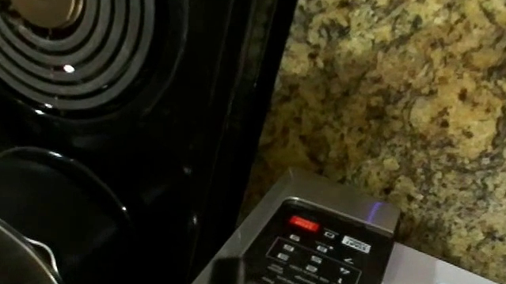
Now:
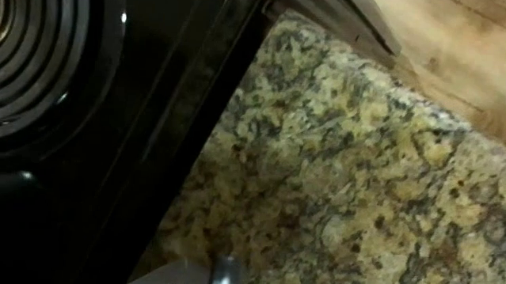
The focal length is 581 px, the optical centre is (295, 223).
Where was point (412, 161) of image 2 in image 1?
[485, 29]
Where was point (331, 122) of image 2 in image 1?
[397, 9]
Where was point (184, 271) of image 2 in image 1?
[293, 181]
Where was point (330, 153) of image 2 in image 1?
[402, 40]
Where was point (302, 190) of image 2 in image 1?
[383, 81]
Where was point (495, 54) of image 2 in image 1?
out of view
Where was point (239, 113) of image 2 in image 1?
[307, 22]
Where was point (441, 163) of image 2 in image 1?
out of view
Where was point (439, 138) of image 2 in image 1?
out of view
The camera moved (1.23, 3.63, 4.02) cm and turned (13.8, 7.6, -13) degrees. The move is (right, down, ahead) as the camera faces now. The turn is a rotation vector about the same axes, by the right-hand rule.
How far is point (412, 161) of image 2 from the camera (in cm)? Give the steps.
In image 1: (485, 29)
Lens distortion: small
Corrected for the turn = (485, 29) rotated by (-13.8, -7.6, 13) degrees = (418, 214)
Disparity in y = 214 - 161 = 53 px
Pixels from centre = 214 - 223 = -9 px
Depth = (focal length * move down - pixels from centre * move ahead) / disparity = (581 * 3.63 - (-9) * 4.02) / 53 = (2109.03 - (-36.18)) / 53 = 2145.21 / 53 = 40.5 cm
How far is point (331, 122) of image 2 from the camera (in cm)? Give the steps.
In image 1: (397, 9)
Lens distortion: small
Corrected for the turn = (397, 9) rotated by (-13.8, -7.6, 13) degrees = (343, 177)
Disparity in y = 177 - 122 = 55 px
Pixels from centre = 177 - 223 = -46 px
Depth = (focal length * move down - pixels from centre * move ahead) / disparity = (581 * 3.63 - (-46) * 4.02) / 55 = (2109.03 - (-184.92)) / 55 = 2293.95 / 55 = 41.7 cm
